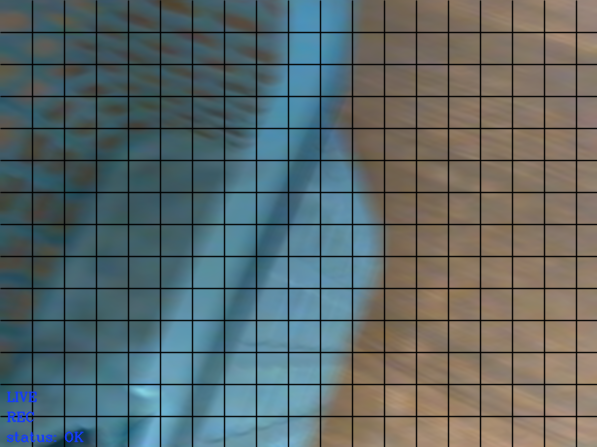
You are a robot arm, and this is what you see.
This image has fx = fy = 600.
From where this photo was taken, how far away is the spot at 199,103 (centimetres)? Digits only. 38.0
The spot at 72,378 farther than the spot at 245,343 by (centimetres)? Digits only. 24.5
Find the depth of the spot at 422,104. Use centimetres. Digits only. 45.2
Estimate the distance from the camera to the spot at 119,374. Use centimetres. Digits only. 44.5
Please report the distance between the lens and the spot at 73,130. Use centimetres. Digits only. 44.7
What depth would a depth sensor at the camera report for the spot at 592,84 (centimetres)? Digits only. 40.9
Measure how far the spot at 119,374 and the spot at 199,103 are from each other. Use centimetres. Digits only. 20.4
